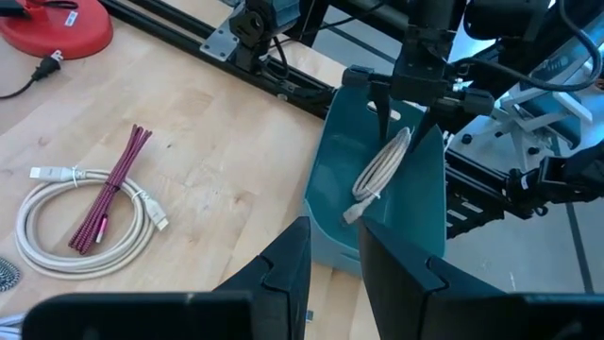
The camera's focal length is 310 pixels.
[request] How long would a straight line from the spot at (514, 188) to the maroon strap at (111, 185) be?
1. 70.6 centimeters
2. 39.7 centimeters
3. 22.4 centimeters
[reply] 1
[request] Can you tell how far the maroon strap at (111, 185) is from the camera?
1. 80.0 centimeters
2. 17.6 centimeters
3. 37.5 centimeters
4. 8.3 centimeters
[reply] 3
[request] I'd like the distance from the camera to the spot at (420, 191).
1. 101.2 centimeters
2. 69.4 centimeters
3. 147.5 centimeters
4. 47.6 centimeters
[reply] 4
[request] depth of the spot at (537, 179) relative to the spot at (11, 254), how much more
1. 9.6 centimeters
2. 24.1 centimeters
3. 38.2 centimeters
4. 15.2 centimeters
[reply] 2
[request] Work out how far the spot at (537, 179) is from the spot at (370, 129).
1. 17.3 centimeters
2. 8.9 centimeters
3. 33.7 centimeters
[reply] 3
[request] Depth estimate for the spot at (370, 129), please.
1. 54.1 centimeters
2. 32.6 centimeters
[reply] 1
[request] The spot at (514, 188) is how far from the camera?
1. 13.7 centimeters
2. 61.3 centimeters
3. 29.0 centimeters
[reply] 2
